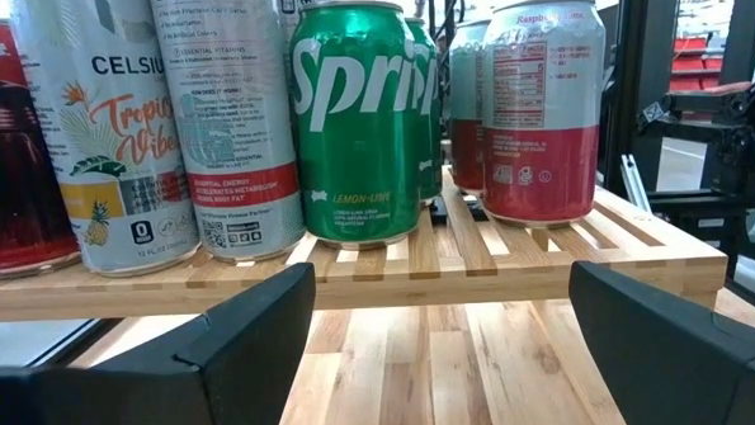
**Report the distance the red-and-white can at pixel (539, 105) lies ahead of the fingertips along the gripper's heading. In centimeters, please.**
12.5

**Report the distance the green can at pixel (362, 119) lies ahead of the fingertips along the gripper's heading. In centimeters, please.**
10.3

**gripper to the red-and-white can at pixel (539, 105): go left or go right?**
right

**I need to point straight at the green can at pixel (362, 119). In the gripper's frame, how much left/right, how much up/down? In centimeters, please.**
3.3 to the left, then 2.9 up

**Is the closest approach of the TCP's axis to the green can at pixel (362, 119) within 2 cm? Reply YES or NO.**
NO.

